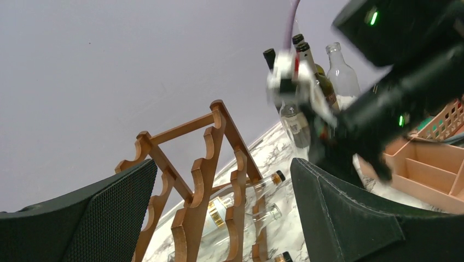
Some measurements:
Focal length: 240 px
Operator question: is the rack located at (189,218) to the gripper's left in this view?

Yes

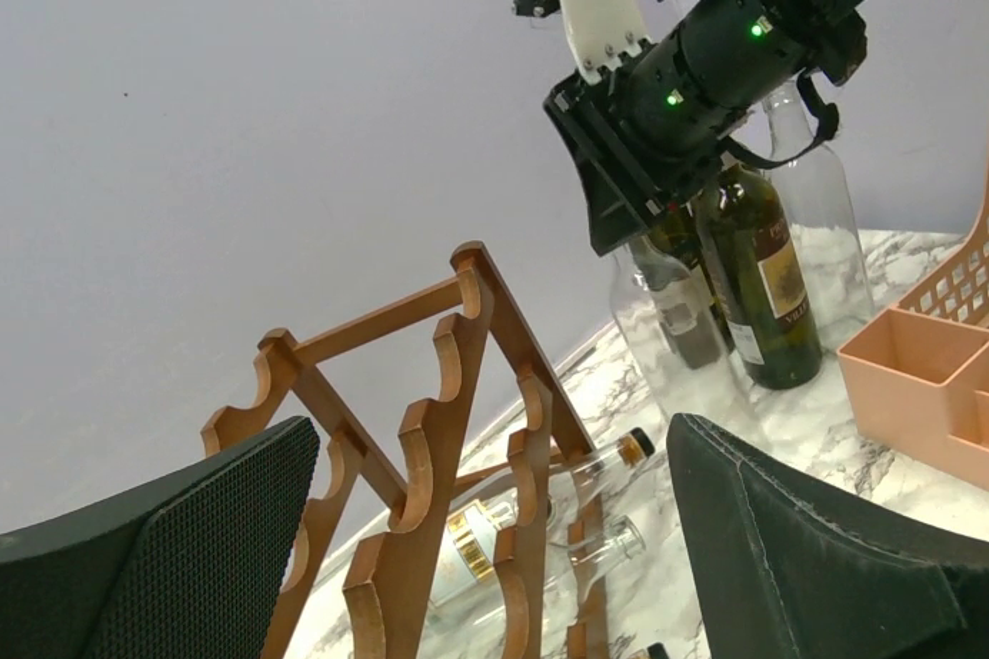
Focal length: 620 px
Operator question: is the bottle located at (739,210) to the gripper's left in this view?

No

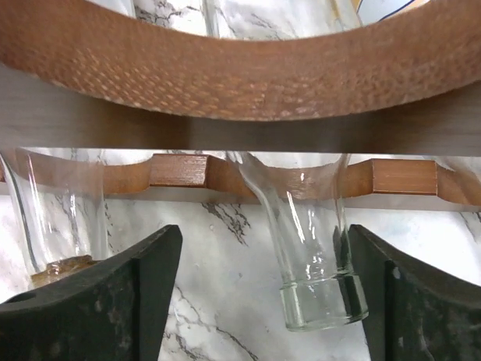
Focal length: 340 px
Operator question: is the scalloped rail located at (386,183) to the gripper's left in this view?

No

